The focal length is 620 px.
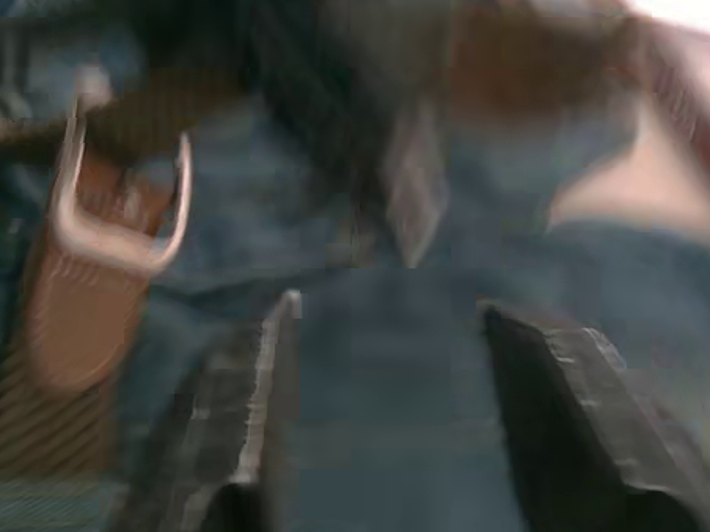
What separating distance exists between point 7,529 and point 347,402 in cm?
12.0

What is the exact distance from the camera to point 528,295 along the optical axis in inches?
12.53

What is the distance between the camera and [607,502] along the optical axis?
65 mm

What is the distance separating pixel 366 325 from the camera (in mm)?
265

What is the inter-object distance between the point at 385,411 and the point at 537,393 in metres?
0.173

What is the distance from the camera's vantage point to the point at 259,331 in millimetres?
83

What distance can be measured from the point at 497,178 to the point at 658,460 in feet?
0.986

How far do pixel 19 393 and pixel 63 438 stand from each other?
19mm

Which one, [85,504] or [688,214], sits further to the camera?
[688,214]

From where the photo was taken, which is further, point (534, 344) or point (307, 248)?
point (307, 248)

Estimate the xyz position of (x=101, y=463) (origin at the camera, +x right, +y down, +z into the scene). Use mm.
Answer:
(-75, 59, 185)

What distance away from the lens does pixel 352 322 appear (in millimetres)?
262

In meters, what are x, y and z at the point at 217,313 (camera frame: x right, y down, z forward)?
(-0.052, 0.018, 0.234)

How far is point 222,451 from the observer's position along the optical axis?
2.48 inches

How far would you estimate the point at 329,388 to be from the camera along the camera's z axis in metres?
0.243

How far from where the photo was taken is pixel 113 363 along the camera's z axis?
0.174m

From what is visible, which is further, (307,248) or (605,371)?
(307,248)

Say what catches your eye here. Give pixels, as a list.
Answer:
- buckle [117, 204]
